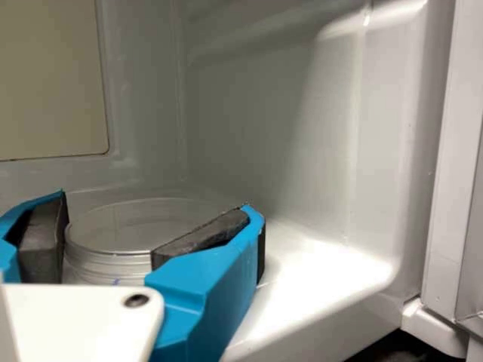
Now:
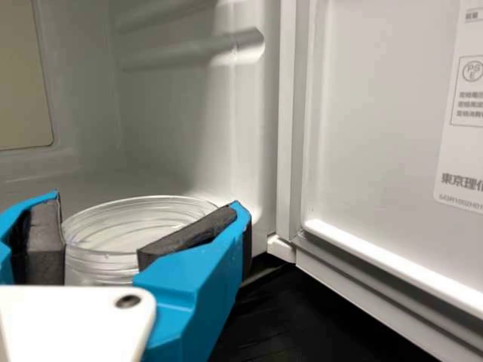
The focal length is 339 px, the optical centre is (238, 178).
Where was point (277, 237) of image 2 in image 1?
[420, 305]
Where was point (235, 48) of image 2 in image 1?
[366, 6]
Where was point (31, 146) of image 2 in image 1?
[83, 155]
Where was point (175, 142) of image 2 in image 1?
[254, 153]
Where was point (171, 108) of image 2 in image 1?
[252, 107]
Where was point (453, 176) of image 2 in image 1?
out of view
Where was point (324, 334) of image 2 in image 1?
out of view
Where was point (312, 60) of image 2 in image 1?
out of view
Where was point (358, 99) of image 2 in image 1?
out of view
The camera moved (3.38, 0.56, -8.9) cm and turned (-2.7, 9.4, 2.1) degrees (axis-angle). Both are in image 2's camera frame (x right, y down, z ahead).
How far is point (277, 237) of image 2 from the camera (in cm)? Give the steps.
Same point in image 1: (420, 305)
Lens distortion: small
Without the rotation = (420, 305) rotated by (2.7, -9.4, -2.1) degrees = (355, 274)
Parallax in x = 355 - 277 = 78 px
Pixels from centre = 355 - 238 = 117 px
Depth = (focal length * move right - pixels from centre * move ahead) / parallax = (339 * 3.38 - 117 * (-8.9)) / 78 = (1145.82 - (-1041.3)) / 78 = 2187.12 / 78 = 28.0 cm
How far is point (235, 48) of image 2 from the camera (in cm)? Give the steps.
Same point in image 1: (366, 6)
Lens distortion: small
Without the rotation = (366, 6) rotated by (2.7, -9.4, -2.1) degrees = (302, -10)
Parallax in x = 302 - 235 = 67 px
Pixels from centre = 302 - 238 = 64 px
Depth = (focal length * move right - pixels from centre * move ahead) / parallax = (339 * 3.38 - 64 * (-8.9)) / 67 = (1145.82 - (-569.6)) / 67 = 1715.42 / 67 = 25.6 cm
